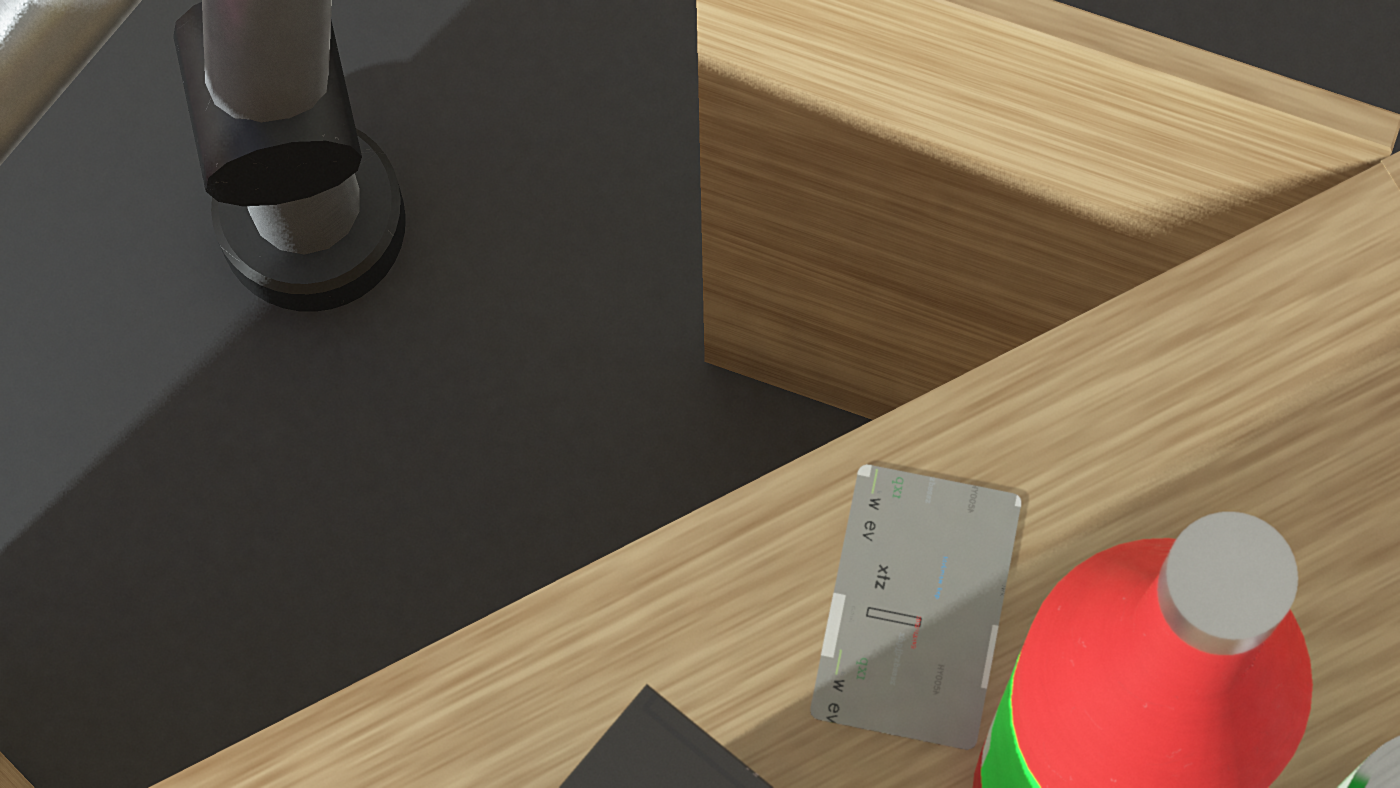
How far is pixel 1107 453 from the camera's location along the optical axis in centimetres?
107.1

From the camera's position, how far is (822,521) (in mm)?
1065

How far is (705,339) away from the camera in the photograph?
157.9 cm

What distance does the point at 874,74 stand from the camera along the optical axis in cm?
119.8

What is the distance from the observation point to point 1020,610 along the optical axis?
41.59 inches

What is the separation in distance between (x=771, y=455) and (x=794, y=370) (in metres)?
0.05

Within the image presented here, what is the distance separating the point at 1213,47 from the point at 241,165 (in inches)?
20.38

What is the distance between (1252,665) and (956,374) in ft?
2.27

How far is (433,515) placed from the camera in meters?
1.60

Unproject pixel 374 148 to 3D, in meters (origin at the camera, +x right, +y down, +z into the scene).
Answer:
(-0.160, -0.121, 1.615)

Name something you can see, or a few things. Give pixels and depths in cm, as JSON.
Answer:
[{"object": "card", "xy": [916, 607], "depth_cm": 105.6}]

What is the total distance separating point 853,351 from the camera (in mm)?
1514

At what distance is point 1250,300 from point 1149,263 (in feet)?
0.63

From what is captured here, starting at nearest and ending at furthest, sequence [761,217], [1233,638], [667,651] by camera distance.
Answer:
[1233,638], [667,651], [761,217]

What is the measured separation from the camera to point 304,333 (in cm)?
162.4

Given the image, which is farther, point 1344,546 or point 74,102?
point 74,102

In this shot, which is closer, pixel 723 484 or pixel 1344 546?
pixel 1344 546

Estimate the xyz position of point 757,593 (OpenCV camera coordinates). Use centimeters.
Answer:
(1.9, 6.4, 105.9)
